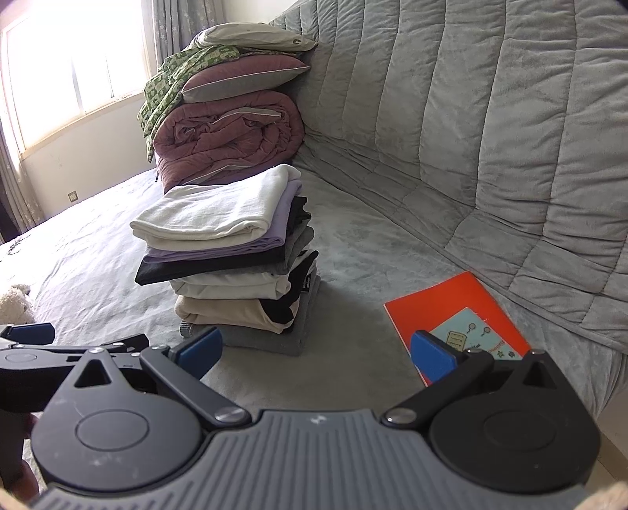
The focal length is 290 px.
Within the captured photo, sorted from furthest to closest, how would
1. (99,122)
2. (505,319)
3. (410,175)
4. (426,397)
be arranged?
(99,122)
(410,175)
(505,319)
(426,397)

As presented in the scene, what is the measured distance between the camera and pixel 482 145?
40.9 centimetres

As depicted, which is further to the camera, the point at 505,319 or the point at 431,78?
the point at 431,78

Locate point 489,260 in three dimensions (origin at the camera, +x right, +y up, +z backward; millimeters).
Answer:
(283, 0, -419)

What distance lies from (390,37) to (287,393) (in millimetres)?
738

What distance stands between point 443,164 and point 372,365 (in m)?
0.389

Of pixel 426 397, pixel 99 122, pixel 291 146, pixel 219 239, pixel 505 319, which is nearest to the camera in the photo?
pixel 426 397

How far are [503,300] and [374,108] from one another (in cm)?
51.2

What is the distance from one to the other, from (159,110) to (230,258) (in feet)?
2.690

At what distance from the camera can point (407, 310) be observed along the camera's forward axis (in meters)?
0.392

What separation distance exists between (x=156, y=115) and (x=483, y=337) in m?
1.062

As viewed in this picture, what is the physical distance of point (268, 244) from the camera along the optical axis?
0.927 ft

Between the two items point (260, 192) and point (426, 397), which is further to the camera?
point (260, 192)

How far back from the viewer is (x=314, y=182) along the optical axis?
0.796 m

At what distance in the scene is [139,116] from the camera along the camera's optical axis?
970mm

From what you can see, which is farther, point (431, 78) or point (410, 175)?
point (410, 175)

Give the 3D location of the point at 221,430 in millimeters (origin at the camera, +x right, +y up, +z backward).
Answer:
(-20, -36, -52)

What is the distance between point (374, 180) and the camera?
2.133ft

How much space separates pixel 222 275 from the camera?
32.4cm

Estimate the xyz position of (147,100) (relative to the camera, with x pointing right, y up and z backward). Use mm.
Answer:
(-675, 642, -900)

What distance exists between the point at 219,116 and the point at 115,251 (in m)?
0.523

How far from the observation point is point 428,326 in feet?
1.181

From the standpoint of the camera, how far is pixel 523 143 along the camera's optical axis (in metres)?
0.338
